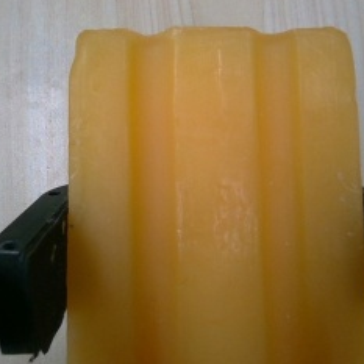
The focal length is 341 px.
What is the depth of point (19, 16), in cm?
17.4
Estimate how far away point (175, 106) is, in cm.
7.5
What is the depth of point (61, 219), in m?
0.077
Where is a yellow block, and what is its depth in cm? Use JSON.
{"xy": [213, 192], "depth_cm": 7.3}
